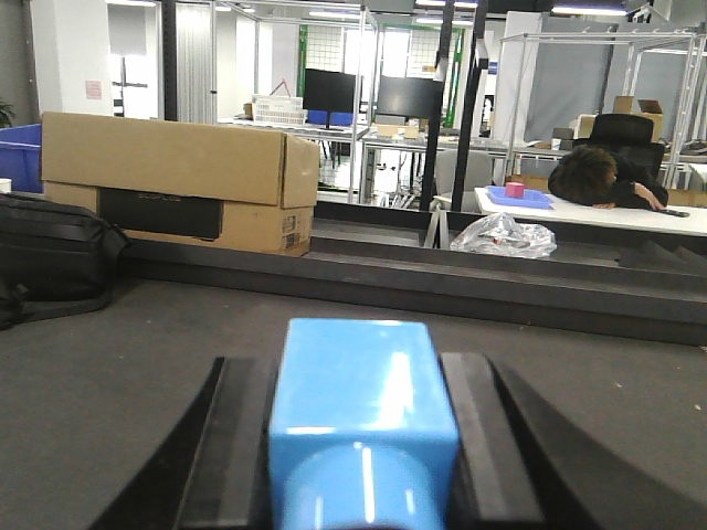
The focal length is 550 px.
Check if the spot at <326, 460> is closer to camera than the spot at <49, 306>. yes
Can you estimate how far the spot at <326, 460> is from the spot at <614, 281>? 1129 mm
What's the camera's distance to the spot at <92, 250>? 882 mm
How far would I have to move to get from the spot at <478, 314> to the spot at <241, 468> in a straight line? 873 mm
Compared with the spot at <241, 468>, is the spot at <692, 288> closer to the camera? no
